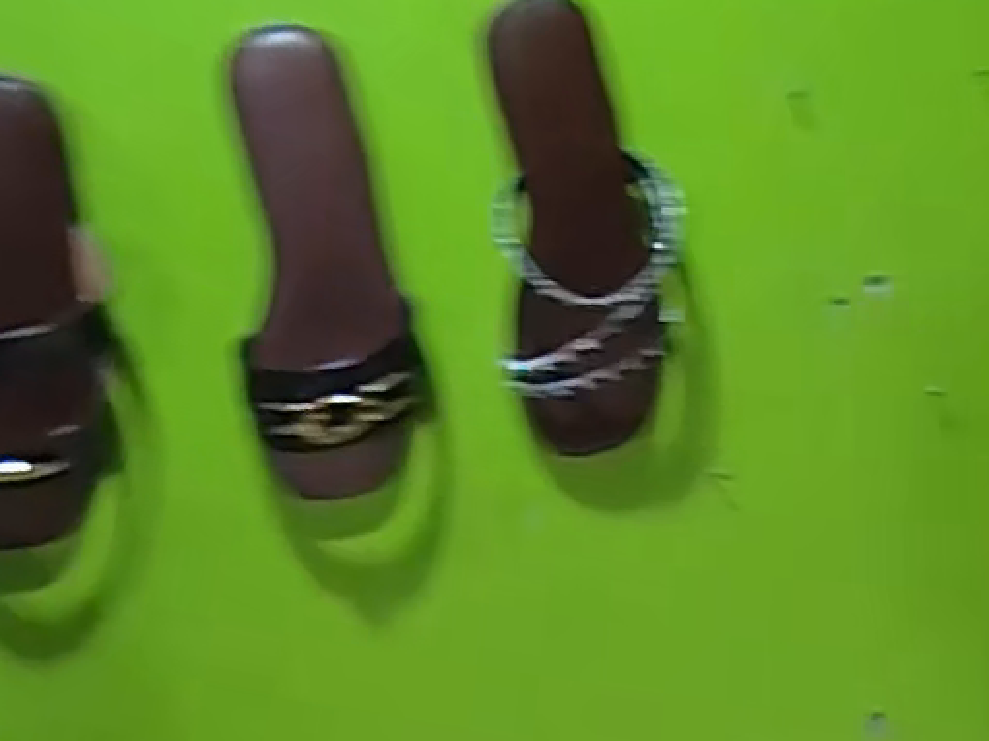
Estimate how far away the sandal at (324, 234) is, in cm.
59.2
